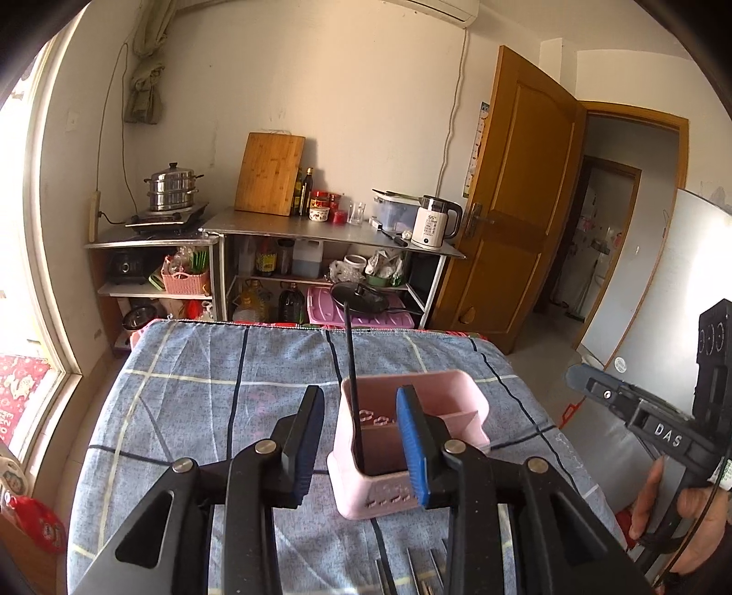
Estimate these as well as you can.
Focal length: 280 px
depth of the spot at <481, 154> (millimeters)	1135
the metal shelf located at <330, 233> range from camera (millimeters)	1198
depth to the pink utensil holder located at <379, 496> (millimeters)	240
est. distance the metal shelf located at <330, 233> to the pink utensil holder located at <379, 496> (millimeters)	1120
